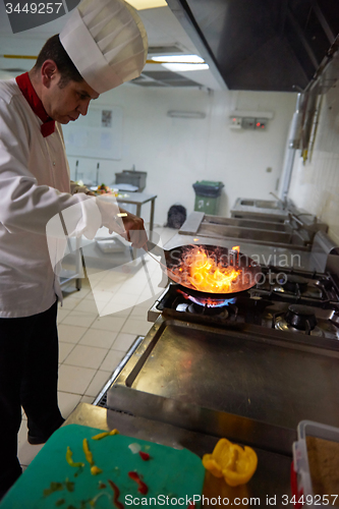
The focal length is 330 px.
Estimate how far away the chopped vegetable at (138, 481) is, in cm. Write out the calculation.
Endpoints: (130, 471), (146, 494)
True span ≈ 5.1 cm
Apparent span = √((146 - 130)² + (494 - 471)²) = 28 px
Distance = focal length × true span / apparent span = 330 × 5.1 / 28 = 60.1 cm
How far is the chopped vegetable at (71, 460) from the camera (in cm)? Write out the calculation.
Endpoints: (67, 447), (83, 466)
True span ≈ 4.9 cm
Apparent span = √((83 - 67)² + (466 - 447)²) = 25 px
Distance = focal length × true span / apparent span = 330 × 4.9 / 25 = 64.7 cm
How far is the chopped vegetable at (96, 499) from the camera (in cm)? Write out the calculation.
Endpoints: (89, 501), (110, 501)
True span ≈ 3.7 cm
Apparent span = 110 - 89 = 21 px
Distance = focal length × true span / apparent span = 330 × 3.7 / 21 = 58.1 cm
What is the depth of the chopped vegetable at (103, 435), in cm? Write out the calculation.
Endpoints: (91, 438), (117, 430)
True span ≈ 5.7 cm
Apparent span = √((117 - 91)² + (438 - 430)²) = 27 px
Distance = focal length × true span / apparent span = 330 × 5.7 / 27 = 69.7 cm
